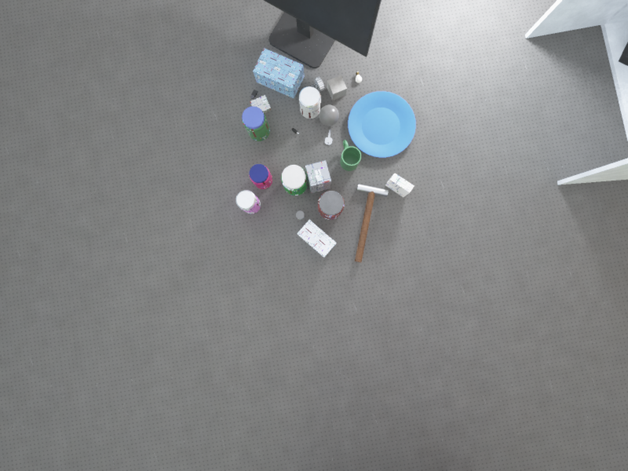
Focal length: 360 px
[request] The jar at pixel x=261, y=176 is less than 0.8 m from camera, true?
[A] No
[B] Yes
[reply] [A]
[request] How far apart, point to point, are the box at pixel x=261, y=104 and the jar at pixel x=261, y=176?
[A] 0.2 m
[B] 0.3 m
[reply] [B]
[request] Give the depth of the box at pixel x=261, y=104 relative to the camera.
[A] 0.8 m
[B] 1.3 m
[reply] [B]
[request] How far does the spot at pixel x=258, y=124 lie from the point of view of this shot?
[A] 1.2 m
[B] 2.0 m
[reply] [A]
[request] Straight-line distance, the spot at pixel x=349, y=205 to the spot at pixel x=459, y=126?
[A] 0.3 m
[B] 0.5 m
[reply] [B]
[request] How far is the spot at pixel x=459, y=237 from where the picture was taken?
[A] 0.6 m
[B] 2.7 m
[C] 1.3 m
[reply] [C]
